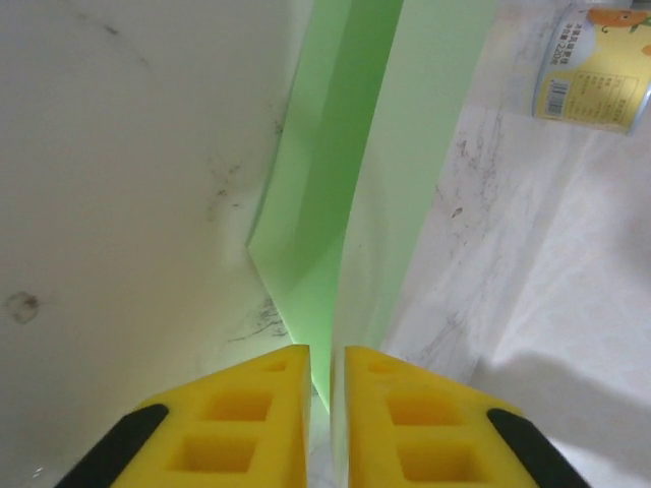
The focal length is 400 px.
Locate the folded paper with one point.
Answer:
[387, 153]

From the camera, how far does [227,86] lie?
7.2 cm

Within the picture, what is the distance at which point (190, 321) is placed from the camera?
8.6 cm

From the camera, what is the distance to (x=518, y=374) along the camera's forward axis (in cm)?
61.9

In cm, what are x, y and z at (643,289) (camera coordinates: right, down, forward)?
(43.9, 6.5, 54.2)

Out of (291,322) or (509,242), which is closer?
(291,322)

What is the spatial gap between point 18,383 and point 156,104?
0.160ft

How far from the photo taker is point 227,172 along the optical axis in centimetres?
7.9

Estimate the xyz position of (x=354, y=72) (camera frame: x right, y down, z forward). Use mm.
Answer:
(7, -37, 87)

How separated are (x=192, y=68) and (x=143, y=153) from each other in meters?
0.016

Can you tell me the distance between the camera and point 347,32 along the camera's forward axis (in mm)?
84

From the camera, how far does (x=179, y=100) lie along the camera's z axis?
0.216ft

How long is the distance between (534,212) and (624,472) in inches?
15.16

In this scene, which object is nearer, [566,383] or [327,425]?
[327,425]

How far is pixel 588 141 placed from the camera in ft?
1.922

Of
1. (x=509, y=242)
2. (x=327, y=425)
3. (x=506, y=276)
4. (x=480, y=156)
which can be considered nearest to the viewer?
(x=327, y=425)

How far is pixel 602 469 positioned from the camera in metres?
0.556

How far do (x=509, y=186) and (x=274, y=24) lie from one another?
28.2 centimetres
